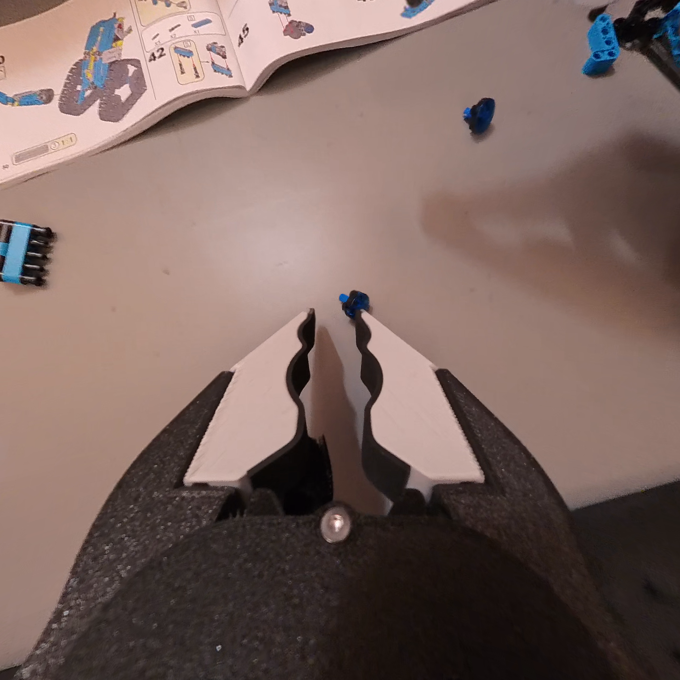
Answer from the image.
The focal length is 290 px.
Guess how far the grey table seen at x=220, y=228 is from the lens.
The grey table seen at x=220, y=228 sits about 18.0 cm away.

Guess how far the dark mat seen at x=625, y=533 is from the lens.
The dark mat seen at x=625, y=533 sits about 12.6 cm away.

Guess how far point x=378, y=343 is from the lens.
Point x=378, y=343 sits about 10.8 cm away.

